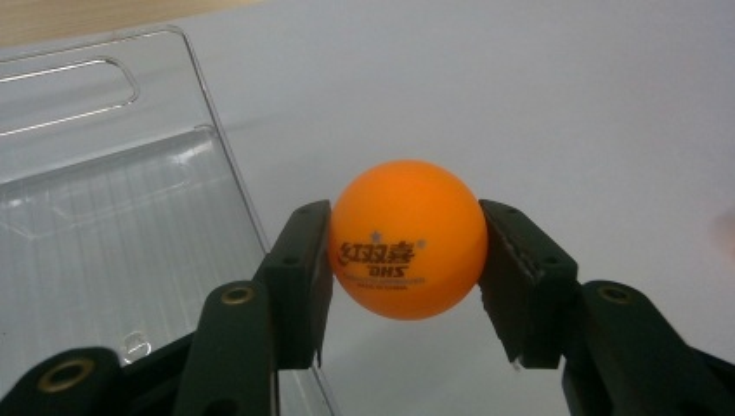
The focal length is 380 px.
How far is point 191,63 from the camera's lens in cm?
27.8

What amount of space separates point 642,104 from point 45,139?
447 mm

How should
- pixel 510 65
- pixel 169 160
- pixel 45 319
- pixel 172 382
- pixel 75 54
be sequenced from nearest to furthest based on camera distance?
pixel 172 382
pixel 45 319
pixel 169 160
pixel 75 54
pixel 510 65

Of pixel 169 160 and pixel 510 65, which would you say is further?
pixel 510 65

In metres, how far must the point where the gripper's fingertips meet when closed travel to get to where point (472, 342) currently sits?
0.132

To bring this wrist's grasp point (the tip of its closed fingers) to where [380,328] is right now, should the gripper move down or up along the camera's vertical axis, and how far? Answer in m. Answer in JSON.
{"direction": "down", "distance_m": 0.060}

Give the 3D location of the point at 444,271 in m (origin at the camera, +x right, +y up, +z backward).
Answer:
(0.014, -0.012, -0.071)

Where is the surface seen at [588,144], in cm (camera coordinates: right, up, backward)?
(17.1, 4.9, -29.0)

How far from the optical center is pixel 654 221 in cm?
26.6

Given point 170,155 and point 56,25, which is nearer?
point 170,155

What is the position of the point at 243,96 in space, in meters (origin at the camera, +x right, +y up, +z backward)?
(-0.090, 0.081, -0.271)

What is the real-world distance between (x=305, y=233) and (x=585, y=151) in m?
0.276

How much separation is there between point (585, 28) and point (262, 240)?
353mm

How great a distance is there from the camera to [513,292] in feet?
0.231

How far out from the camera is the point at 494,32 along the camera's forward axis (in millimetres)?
335

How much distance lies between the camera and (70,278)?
0.668 ft

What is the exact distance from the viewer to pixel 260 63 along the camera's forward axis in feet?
0.939

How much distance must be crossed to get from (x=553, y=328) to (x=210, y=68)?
0.943 ft

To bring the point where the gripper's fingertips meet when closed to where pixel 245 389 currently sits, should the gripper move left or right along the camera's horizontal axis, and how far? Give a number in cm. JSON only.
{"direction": "left", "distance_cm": 2.5}

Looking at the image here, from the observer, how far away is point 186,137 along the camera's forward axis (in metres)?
0.249

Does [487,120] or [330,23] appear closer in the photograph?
[487,120]

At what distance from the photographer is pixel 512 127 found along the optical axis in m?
0.289

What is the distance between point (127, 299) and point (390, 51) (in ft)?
0.839

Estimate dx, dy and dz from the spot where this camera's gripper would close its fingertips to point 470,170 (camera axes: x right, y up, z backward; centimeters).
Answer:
(6.3, 3.4, -15.3)

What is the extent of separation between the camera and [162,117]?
25.5 cm

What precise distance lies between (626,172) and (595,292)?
274mm

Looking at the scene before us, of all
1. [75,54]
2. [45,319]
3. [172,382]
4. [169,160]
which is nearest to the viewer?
[172,382]
